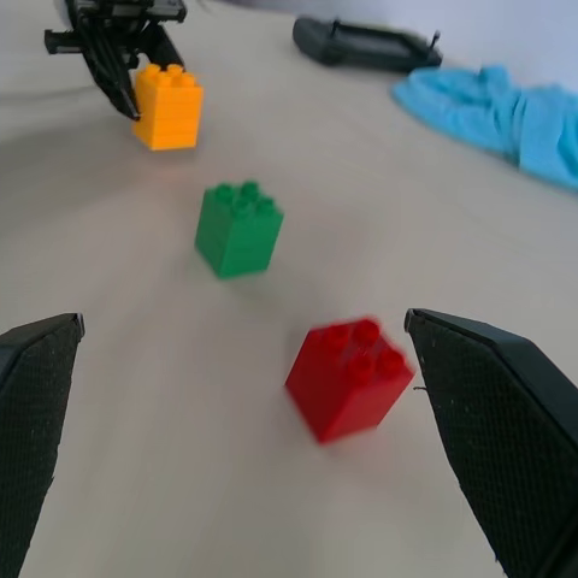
**Question:** Reading the image from its left edge, does the orange-yellow cube located at <169, 95> come later than the red cube located at <348, 376>? Answer in JSON.
**Answer:** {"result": "no"}

**Question:** If the orange-yellow cube located at <169, 95> and the red cube located at <348, 376> traded places in a tray, with the red cube located at <348, 376> moving to where the orange-yellow cube located at <169, 95> is, which way in the image would the red cube located at <348, 376> move, right or left? Answer in JSON.
**Answer:** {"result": "left"}

**Question:** Sorting by position in the frame with the highest in the image listed first, which of the red cube located at <348, 376> or the orange-yellow cube located at <169, 95> comes first? Answer in JSON.
**Answer:** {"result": "the orange-yellow cube"}

**Question:** Sorting by position in the frame with the highest in the image listed first, which of the red cube located at <348, 376> or the green cube located at <239, 225> comes first? Answer in JSON.
**Answer:** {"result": "the green cube"}

